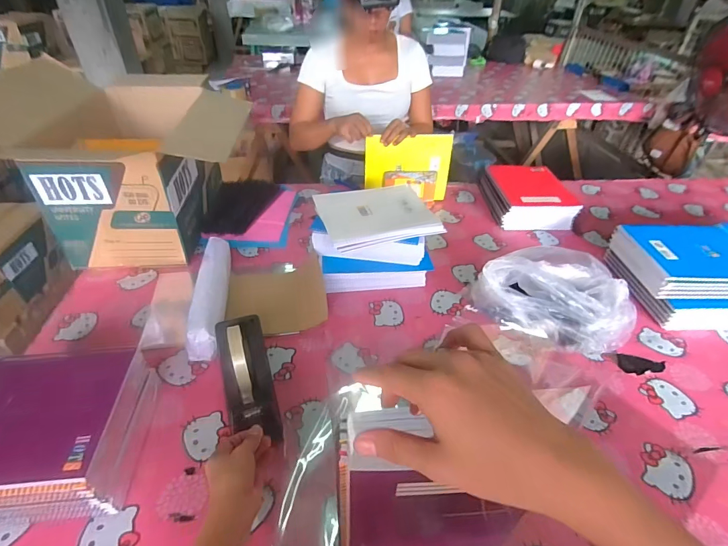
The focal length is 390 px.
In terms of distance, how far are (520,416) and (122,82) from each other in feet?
4.620

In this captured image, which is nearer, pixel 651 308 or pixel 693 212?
pixel 651 308

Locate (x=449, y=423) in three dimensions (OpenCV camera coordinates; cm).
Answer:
(5.0, 8.9, 23.2)

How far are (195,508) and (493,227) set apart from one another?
0.988 m

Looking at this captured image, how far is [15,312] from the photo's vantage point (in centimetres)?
189.3

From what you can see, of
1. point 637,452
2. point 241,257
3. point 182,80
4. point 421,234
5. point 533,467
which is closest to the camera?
point 533,467

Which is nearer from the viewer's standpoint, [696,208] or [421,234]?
[421,234]

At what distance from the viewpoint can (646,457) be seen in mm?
638

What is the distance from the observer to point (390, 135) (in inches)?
44.81

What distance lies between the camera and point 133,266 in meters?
0.968

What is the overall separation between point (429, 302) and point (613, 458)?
17.16 inches

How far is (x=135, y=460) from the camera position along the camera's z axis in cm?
60.9

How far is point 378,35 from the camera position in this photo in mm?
1192

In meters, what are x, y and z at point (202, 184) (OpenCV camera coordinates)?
(-0.450, -0.248, 1.098)

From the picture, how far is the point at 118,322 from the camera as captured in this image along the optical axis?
0.870 m

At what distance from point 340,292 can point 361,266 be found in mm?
76

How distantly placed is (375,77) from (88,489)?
1224 millimetres

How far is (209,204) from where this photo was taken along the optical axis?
45.23 inches

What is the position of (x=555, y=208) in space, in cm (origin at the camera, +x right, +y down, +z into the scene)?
(55.0, -18.6, 113.1)

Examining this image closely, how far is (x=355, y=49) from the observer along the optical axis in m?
1.186

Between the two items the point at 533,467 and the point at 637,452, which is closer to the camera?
the point at 533,467

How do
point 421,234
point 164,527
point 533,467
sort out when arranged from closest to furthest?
1. point 533,467
2. point 164,527
3. point 421,234

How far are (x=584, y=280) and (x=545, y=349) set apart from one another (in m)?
0.172
